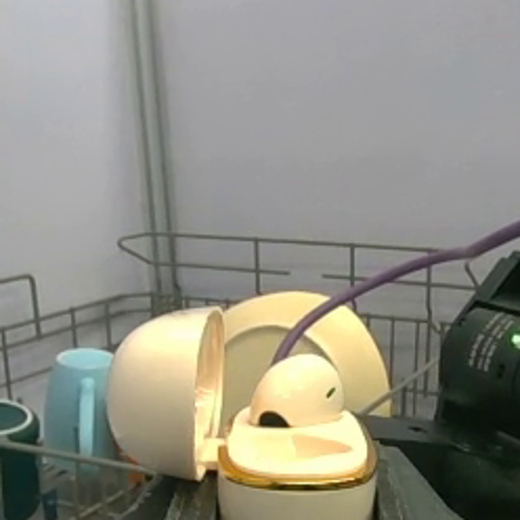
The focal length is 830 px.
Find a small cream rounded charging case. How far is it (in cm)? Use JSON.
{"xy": [296, 483], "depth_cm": 11.6}
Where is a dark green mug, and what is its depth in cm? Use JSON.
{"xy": [7, 472], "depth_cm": 67.1}
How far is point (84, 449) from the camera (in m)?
0.754
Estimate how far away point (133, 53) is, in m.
0.988
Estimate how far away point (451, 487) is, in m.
0.302
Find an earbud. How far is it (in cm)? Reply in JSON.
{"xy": [300, 393], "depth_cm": 13.5}
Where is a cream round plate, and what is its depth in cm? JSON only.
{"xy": [258, 323], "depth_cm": 69.9}
